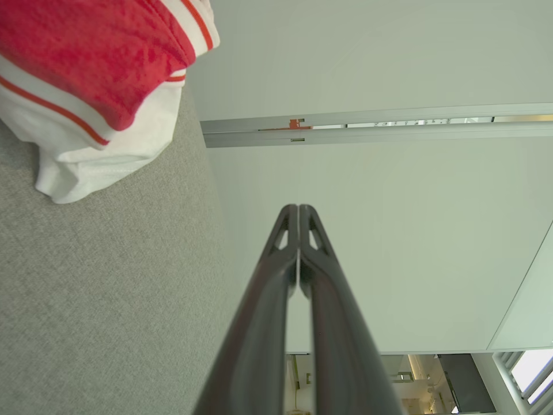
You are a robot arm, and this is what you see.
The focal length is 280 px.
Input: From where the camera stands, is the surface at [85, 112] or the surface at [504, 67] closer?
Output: The surface at [85, 112], it seems.
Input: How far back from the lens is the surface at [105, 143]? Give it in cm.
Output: Looks like 13.3 centimetres.
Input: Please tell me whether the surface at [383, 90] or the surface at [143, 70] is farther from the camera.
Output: I'd go with the surface at [383, 90].
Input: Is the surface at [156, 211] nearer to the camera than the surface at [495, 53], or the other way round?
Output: The surface at [156, 211].
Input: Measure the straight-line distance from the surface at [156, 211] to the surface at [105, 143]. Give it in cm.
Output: roughly 14.3 centimetres
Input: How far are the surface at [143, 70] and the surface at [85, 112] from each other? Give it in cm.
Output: Estimated: 3.1 centimetres.
